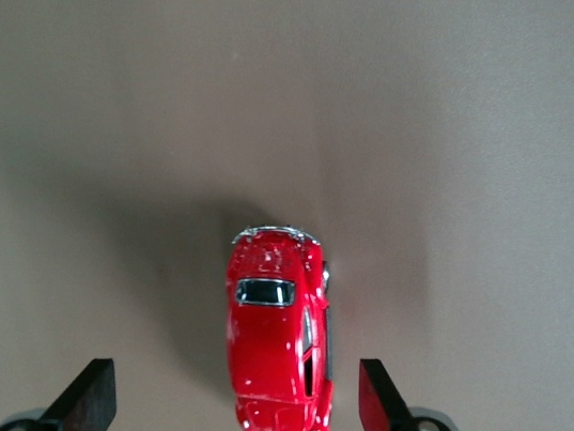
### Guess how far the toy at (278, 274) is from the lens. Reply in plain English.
Seen from the camera, the toy at (278, 274) lies at a depth of 15.5 centimetres.

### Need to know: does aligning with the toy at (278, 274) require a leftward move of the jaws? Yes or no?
No.

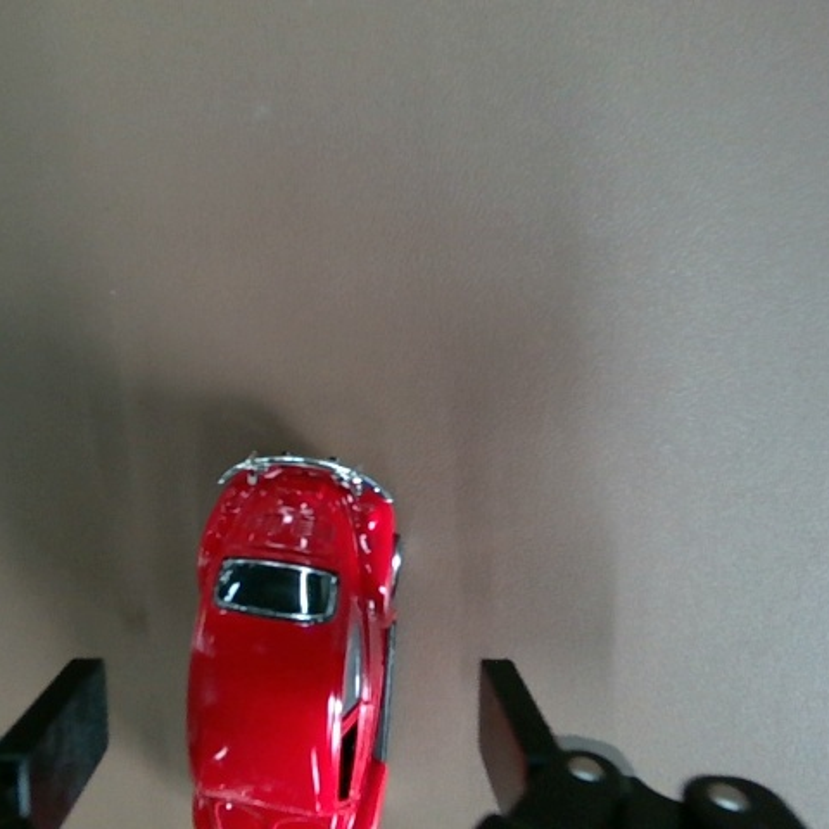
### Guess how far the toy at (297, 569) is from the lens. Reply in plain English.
Seen from the camera, the toy at (297, 569) lies at a depth of 13.0 centimetres.

